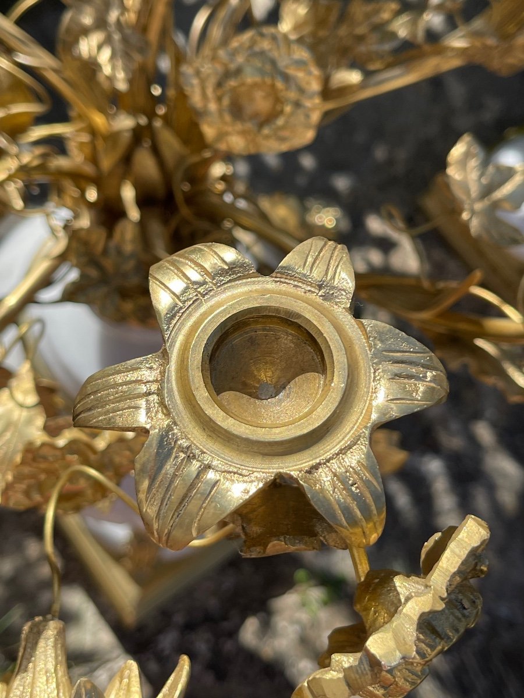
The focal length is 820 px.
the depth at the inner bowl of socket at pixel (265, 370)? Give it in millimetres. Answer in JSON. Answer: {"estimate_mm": 165}
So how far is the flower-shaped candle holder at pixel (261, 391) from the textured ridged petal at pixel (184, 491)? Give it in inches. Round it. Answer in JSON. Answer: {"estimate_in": 1}
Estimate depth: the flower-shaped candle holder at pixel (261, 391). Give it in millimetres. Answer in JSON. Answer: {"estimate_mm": 163}
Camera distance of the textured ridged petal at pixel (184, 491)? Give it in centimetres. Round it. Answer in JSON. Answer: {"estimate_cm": 15}
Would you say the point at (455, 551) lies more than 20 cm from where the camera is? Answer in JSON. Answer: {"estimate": false}
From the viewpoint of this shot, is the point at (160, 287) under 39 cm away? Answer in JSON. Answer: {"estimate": true}
